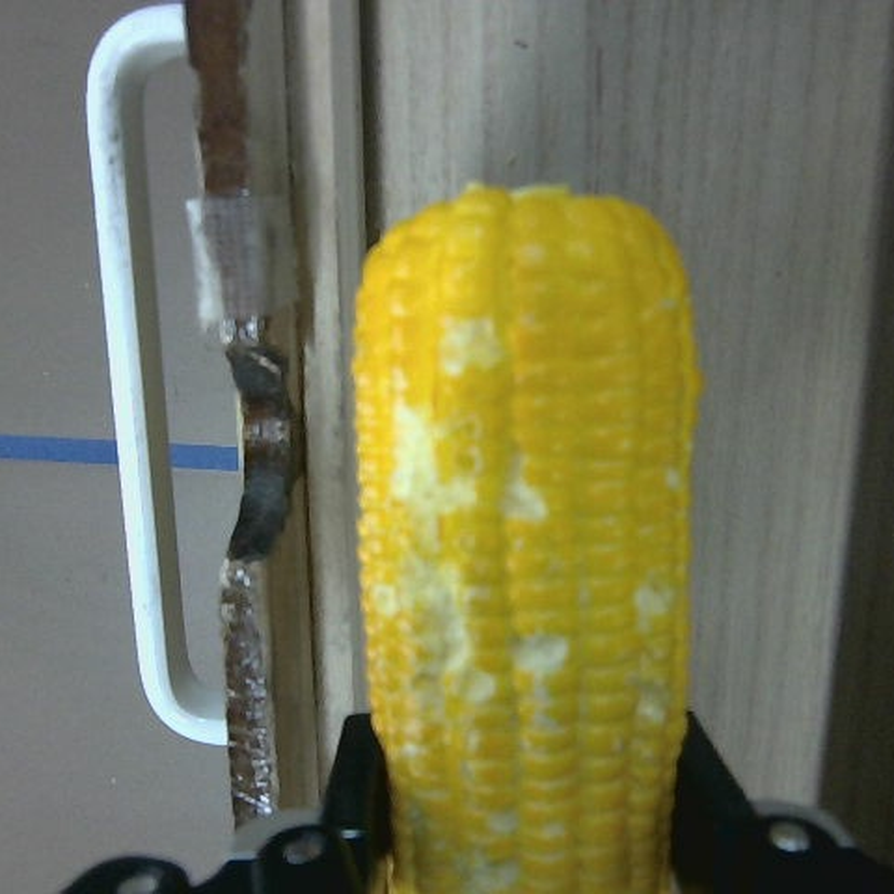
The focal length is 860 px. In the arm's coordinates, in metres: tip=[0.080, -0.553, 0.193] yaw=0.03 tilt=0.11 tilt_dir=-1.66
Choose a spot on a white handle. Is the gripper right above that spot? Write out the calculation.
White handle: pixel (140, 41)
Where the gripper would land: (516, 759)
Offset right in the image ≈ -0.076 m
Offset up in the image ≈ 0.136 m
Image right, in the arm's axes = (cos(yaw), sin(yaw)) = (cos(0.03), sin(0.03)) = (1.000, 0.030)
Image up, in the arm's axes = (-sin(yaw), cos(yaw)) = (-0.030, 1.000)
Move = offset right * image right + offset up * image up = -0.076 * (1.000, 0.030) + 0.136 * (-0.030, 1.000) = (-0.080, 0.134) m
Goal = tip + move = (0.080, -0.553) + (-0.080, 0.134) = (0.000, -0.419) m
Length of the move = sqrt((-0.080)^2 + 0.134^2) = 0.156 m
Lined up (within 0.02 m)? 0.156 >= 0.02, so no
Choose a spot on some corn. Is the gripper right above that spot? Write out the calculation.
Corn: pixel (526, 377)
Where the gripper would land: (516, 759)
Offset right in the image ≈ -0.001 m
Offset up in the image ≈ 0.075 m
Image right, in the arm's axes = (cos(yaw), sin(yaw)) = (cos(0.03), sin(0.03)) = (1.000, 0.030)
Image up, in the arm's axes = (-sin(yaw), cos(yaw)) = (-0.030, 1.000)
Move = offset right * image right + offset up * image up = -0.001 * (1.000, 0.030) + 0.075 * (-0.030, 1.000) = (-0.003, 0.075) m
Goal = tip + move = (0.080, -0.553) + (-0.003, 0.075) = (0.077, -0.478) m
Length of the move = sqrt((-0.003)^2 + 0.075^2) = 0.075 m
Lined up (within 0.02 m)? 0.075 >= 0.02, so no
